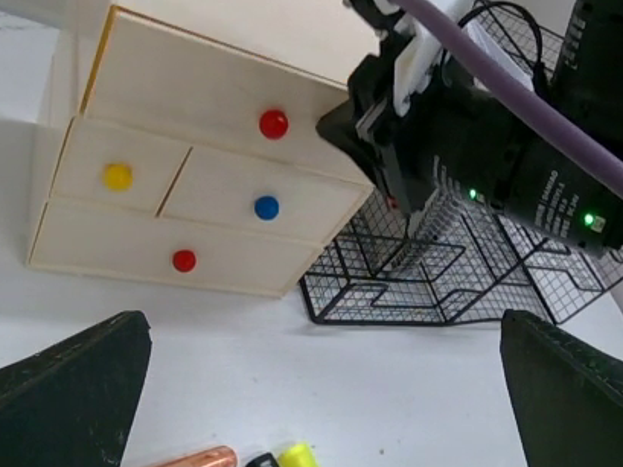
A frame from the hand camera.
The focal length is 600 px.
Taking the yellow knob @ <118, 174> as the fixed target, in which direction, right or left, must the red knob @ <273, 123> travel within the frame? left
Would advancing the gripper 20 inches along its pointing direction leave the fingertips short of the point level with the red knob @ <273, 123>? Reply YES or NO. NO
